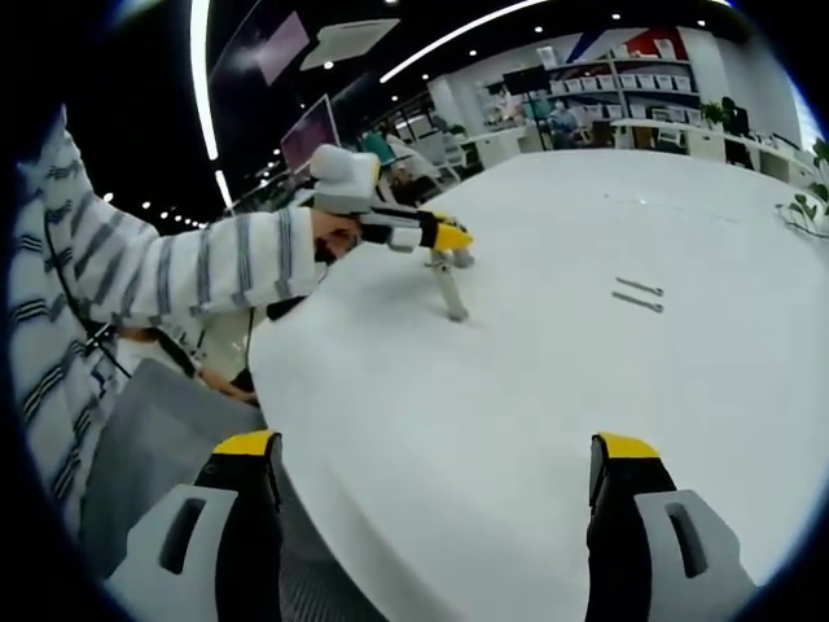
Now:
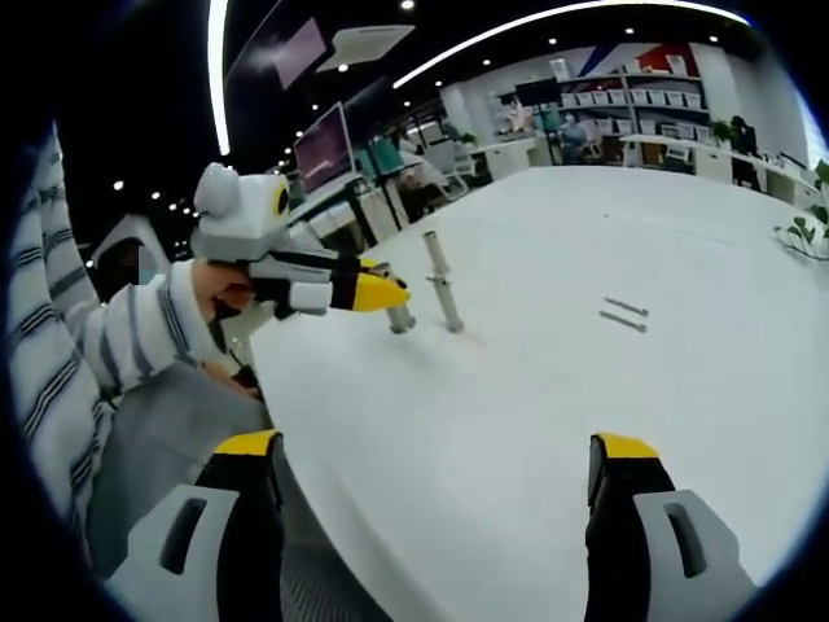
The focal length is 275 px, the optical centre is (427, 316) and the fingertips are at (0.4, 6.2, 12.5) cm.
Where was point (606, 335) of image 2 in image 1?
[618, 317]
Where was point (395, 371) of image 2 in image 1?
[398, 364]
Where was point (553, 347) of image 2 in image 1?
[566, 332]
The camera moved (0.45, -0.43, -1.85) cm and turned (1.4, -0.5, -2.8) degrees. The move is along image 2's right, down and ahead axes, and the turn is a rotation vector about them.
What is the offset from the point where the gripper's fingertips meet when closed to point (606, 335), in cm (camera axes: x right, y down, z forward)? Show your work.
Same point in image 1: (618, 317)
Lens distortion: too large to triangulate
Depth by eye ≈ 20.9 cm
Right of the camera ≈ 16.2 cm
Down from the camera ≈ 1.7 cm
From the fingertips = (right, down, depth) - fingertips = (16.2, 1.7, 20.9) - (0.4, 6.2, 12.5) = (15.8, -4.5, 8.4) cm
Would closing now pinch that exact spot? no
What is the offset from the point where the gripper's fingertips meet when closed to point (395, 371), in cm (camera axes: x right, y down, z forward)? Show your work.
Same point in image 1: (398, 364)
Lens distortion: small
With the camera's turn undone = (398, 364) rotated by (-1.4, 0.5, 2.8) degrees = (398, 369)
Shift in x = 398 - 395 = 3 px, too small to triangulate
Depth by eye ≈ 26.9 cm
Right of the camera = (x - centre x) × depth / focal length = (395 - 427) × 26.9 / 275 = -3.1 cm
Down from the camera = (y - centre y) × depth / focal length = (371 - 316) × 26.9 / 275 = 5.4 cm
From the fingertips = (right, down, depth) - fingertips = (-3.1, 5.4, 26.9) - (0.4, 6.2, 12.5) = (-3.5, -0.8, 14.4) cm
Would closing now pinch that exact spot? no
